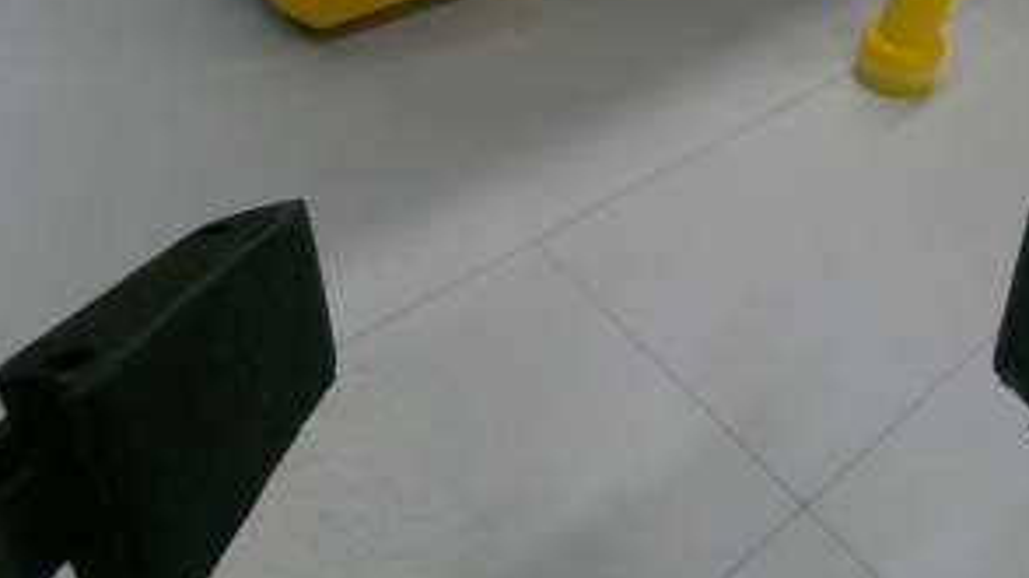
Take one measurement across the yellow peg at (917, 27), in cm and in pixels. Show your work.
Actual size ≈ 2.0 cm
Endpoints: (886, 12), (943, 40)
Size in pixels = sqrt((943 - 886)^2 + (40 - 12)^2) = 64 px
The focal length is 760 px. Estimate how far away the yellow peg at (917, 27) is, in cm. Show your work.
Depth = focal length * actual size / size in pixels = 760 * 2.0 / 64 = 23.8 cm
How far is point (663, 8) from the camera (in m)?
0.269
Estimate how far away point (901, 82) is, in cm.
23.9
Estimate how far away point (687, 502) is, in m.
0.153
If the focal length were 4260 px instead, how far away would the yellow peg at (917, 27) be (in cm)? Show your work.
Depth = focal length * actual size / size in pixels = 4260 * 2.0 / 64 = 133.1 cm
